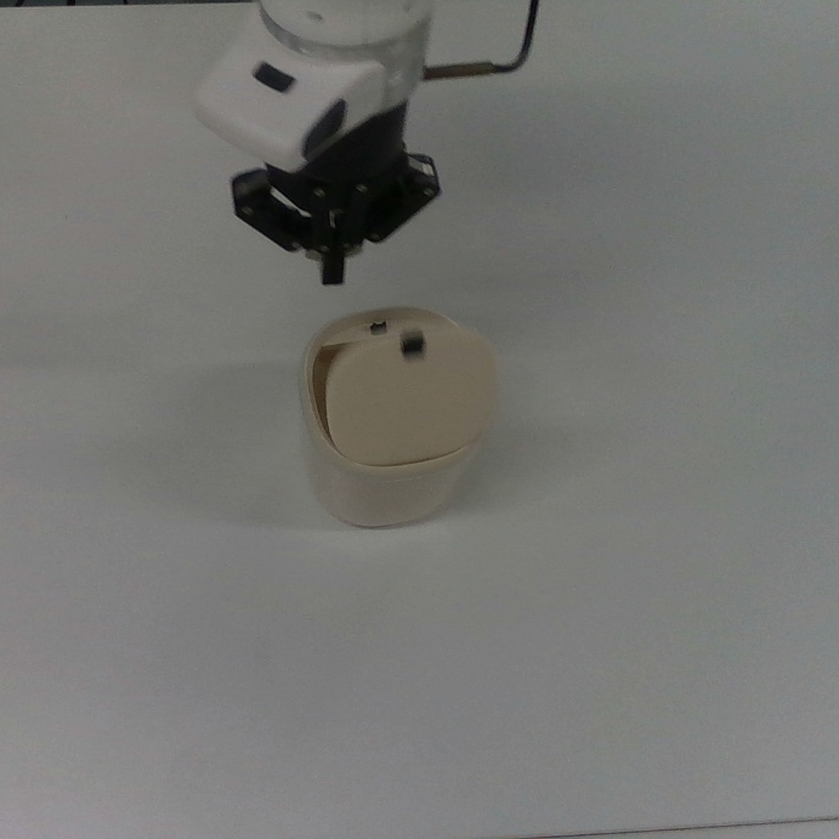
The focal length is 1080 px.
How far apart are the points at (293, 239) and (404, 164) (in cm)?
8.6
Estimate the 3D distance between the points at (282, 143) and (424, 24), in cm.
9.6
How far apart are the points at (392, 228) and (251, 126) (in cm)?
18.3
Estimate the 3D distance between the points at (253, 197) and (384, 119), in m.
0.107
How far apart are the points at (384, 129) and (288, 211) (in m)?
0.119
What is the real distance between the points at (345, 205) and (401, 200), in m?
0.035
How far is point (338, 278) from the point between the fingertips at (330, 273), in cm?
1.4
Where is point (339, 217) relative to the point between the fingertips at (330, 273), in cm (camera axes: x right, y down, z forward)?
0.5, -3.2, -3.5
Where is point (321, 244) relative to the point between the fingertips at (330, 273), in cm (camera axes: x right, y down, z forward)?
-0.7, -1.3, -4.7
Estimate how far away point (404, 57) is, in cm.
53.3
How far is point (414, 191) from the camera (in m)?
0.655
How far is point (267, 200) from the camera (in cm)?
64.8
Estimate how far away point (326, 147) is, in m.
0.578
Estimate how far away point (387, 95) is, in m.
0.546
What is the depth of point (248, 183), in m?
0.641
